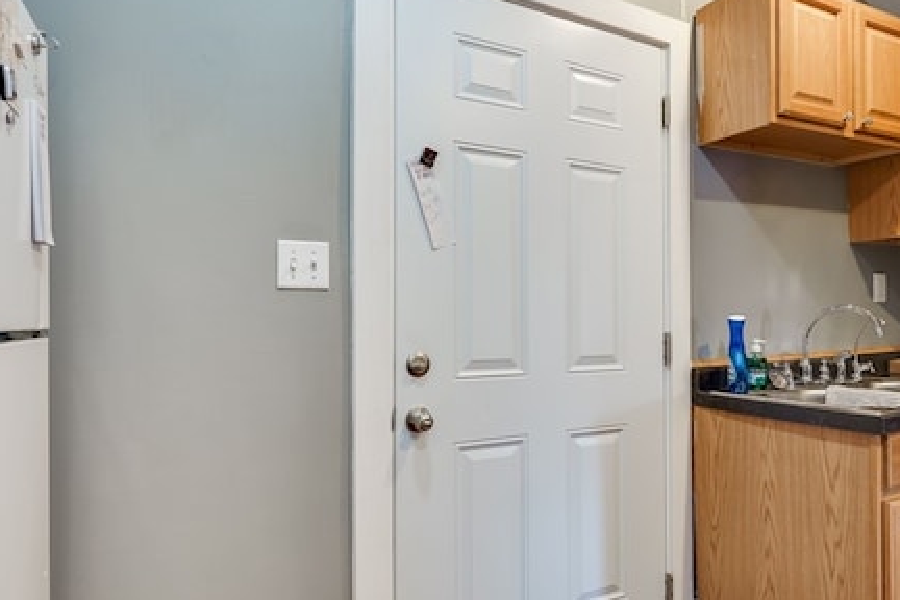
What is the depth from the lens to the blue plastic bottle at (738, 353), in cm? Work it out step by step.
Opposite edges: (737, 314), (739, 393)
Physical size across the view: about 25.2 cm
Size in the image = sqrt((739 - 737)^2 + (393 - 314)^2) = 79 px
Focal length: about 590 px
Depth = focal length * physical size / size in the image = 590 * 25.2 / 79 = 188.2 cm
